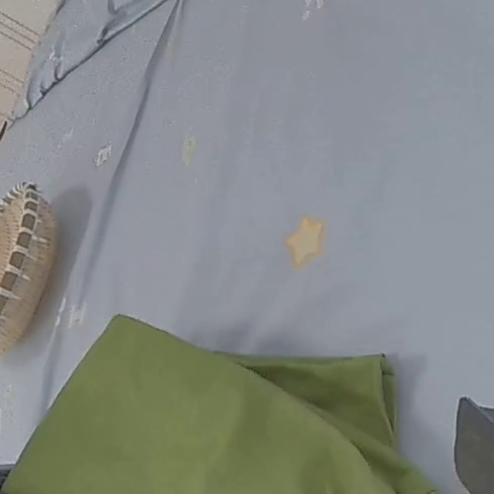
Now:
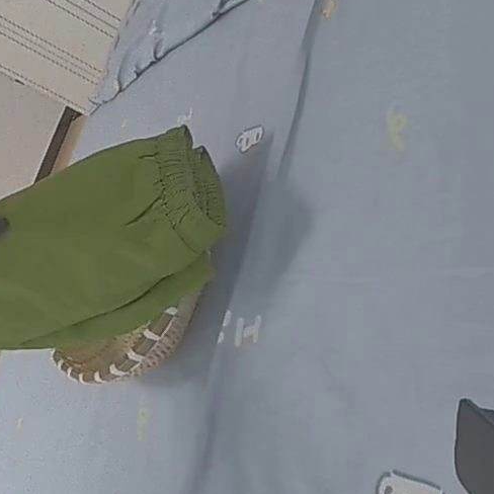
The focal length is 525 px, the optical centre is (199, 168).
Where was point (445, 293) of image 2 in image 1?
[189, 281]
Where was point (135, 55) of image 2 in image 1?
[40, 76]
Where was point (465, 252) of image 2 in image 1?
[205, 249]
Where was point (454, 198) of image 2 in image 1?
[207, 206]
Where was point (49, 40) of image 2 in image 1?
out of view
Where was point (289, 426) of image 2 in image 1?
hidden
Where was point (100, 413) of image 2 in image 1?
out of view
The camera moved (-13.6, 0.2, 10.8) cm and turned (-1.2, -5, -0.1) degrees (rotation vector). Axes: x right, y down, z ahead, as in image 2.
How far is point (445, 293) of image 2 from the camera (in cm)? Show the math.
Match in image 1: (189, 281)
Lens distortion: too large to triangulate
Depth by eye ≈ 33.0 cm
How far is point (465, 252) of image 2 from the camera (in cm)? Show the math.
Match in image 1: (205, 249)
Lens distortion: too large to triangulate
Depth by eye ≈ 33.2 cm
